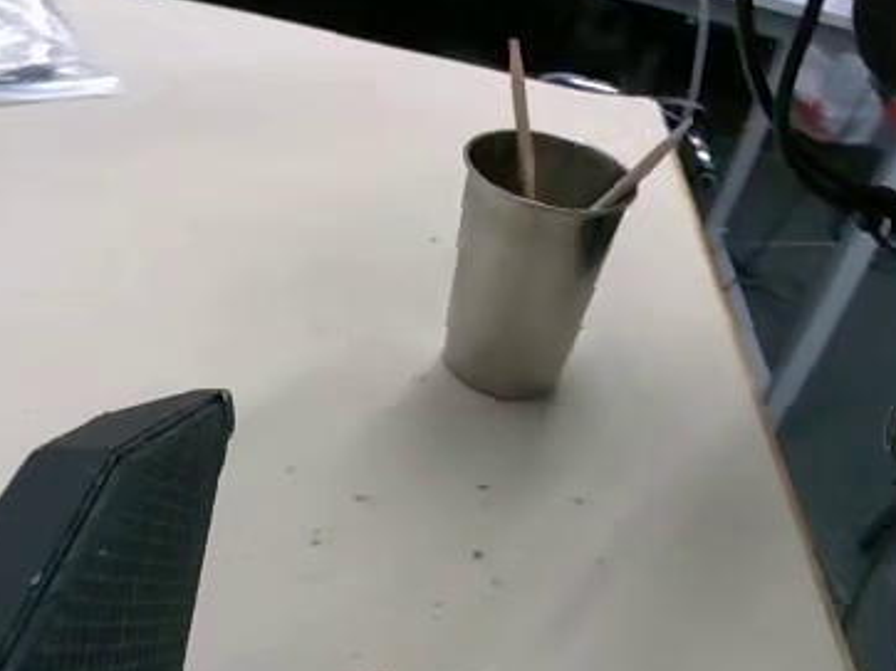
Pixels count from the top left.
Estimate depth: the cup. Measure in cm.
33.3 cm
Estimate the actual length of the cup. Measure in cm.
9.6 cm
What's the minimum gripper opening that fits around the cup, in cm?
4.8 cm
